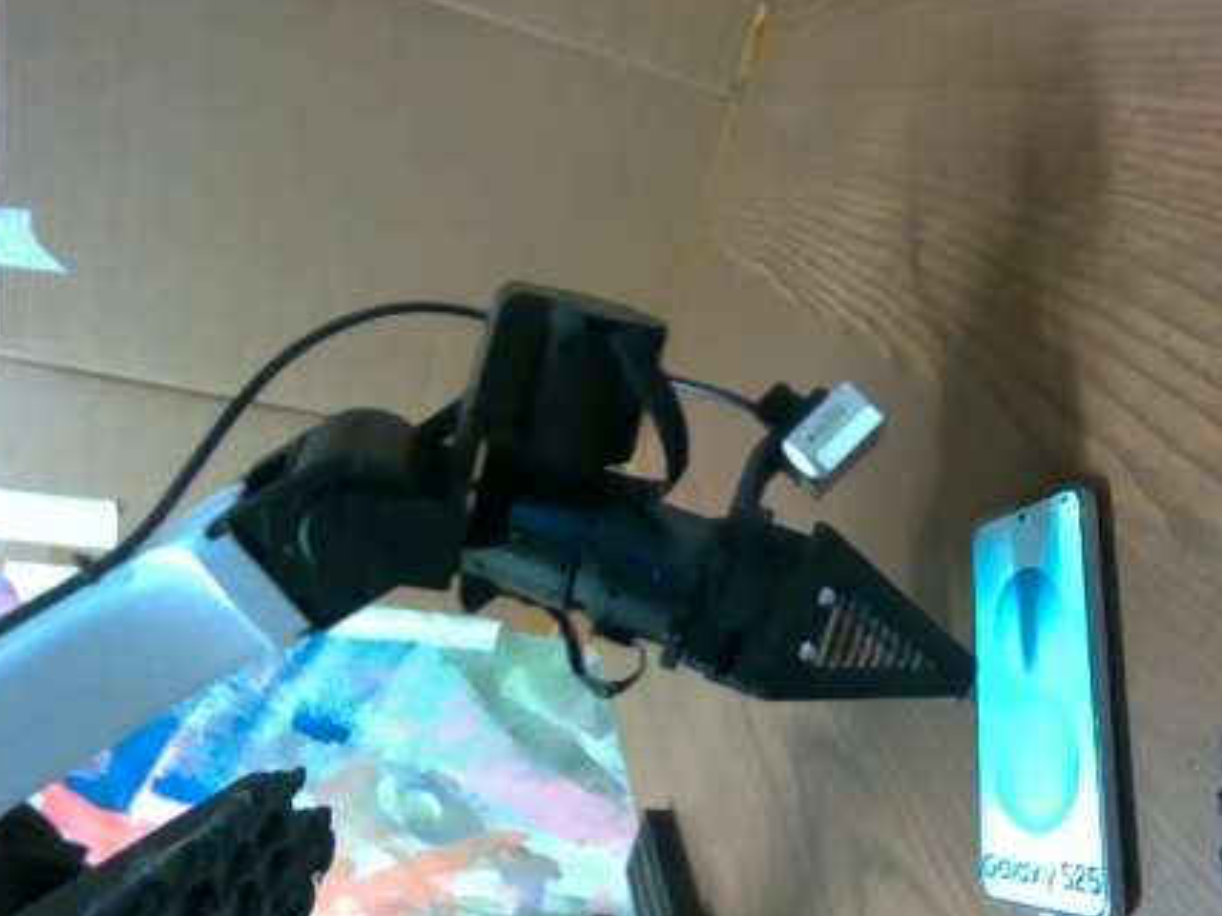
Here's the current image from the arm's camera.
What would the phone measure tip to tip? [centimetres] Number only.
14.1
